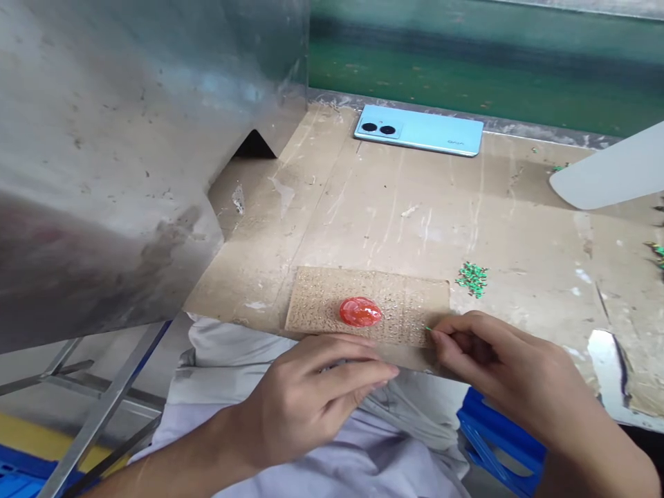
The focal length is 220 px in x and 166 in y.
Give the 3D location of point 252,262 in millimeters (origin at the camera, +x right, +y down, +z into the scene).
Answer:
(-89, 20, 231)

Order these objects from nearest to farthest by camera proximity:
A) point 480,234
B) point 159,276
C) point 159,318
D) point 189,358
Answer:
point 159,276 → point 159,318 → point 480,234 → point 189,358

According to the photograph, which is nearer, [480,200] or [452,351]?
[452,351]

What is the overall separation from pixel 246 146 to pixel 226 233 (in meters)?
0.16

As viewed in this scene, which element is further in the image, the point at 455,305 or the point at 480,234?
the point at 480,234

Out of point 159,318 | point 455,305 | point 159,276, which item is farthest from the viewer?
point 455,305

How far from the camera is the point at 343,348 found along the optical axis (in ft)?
0.57

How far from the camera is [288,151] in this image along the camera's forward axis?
0.28m

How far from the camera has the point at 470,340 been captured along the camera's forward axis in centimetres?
21.5

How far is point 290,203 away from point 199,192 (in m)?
0.11

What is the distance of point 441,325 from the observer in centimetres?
21.5

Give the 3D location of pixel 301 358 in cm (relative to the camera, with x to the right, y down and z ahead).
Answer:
(-2.4, 11.4, 16.7)

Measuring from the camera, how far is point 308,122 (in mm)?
303

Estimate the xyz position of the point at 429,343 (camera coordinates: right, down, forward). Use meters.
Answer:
(0.093, 0.122, 0.222)

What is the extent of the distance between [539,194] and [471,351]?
265mm

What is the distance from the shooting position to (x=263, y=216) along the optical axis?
25.0 centimetres

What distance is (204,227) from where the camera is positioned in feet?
0.61

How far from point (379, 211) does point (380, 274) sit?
101 millimetres

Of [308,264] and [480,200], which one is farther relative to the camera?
[480,200]

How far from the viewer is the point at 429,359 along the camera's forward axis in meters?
0.22

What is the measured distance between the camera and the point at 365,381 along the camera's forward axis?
14.9cm

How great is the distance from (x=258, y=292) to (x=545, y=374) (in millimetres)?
233

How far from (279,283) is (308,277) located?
0.03 m
